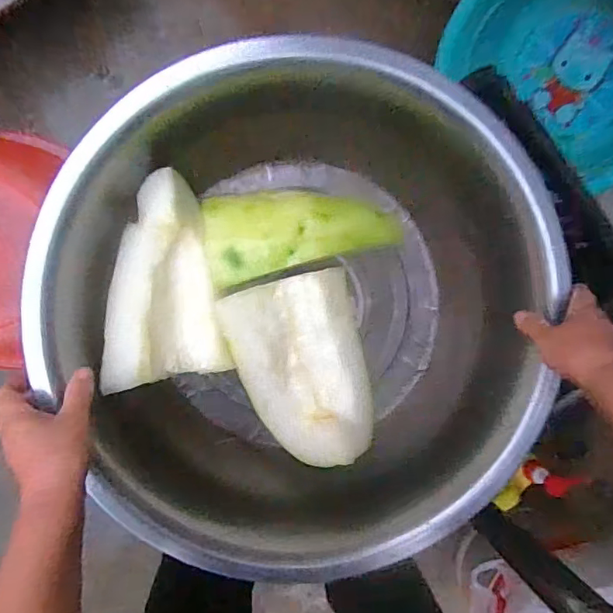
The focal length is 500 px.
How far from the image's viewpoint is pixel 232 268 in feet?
1.712

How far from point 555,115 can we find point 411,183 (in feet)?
1.301

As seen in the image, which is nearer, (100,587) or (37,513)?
(37,513)

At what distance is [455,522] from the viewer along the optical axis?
49.2 cm

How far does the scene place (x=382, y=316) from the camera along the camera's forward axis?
2.008ft

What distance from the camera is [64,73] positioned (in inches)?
30.66

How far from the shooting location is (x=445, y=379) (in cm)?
57.0

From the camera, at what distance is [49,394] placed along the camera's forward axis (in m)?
0.439

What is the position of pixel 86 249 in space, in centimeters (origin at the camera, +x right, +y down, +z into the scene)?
(-20.4, -5.3, 46.6)

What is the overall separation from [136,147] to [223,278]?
15.0cm

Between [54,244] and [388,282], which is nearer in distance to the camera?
[54,244]

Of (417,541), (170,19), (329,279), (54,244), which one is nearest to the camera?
(54,244)

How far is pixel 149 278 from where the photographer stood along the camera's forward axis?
1.615 ft

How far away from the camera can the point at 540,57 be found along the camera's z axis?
2.580 feet

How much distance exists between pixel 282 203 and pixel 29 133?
0.502 meters

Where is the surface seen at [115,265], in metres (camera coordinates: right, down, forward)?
(-0.193, -0.041, 0.506)

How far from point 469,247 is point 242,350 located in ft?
0.900

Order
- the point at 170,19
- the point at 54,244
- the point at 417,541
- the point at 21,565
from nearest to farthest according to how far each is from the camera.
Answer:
1. the point at 21,565
2. the point at 54,244
3. the point at 417,541
4. the point at 170,19

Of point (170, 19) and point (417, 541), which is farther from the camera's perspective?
point (170, 19)

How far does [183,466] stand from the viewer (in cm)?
51.8

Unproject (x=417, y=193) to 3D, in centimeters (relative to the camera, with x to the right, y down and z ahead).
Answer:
(12.9, -13.1, 58.3)

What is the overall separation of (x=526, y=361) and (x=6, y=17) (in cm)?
82.0

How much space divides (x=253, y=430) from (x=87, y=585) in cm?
45.3
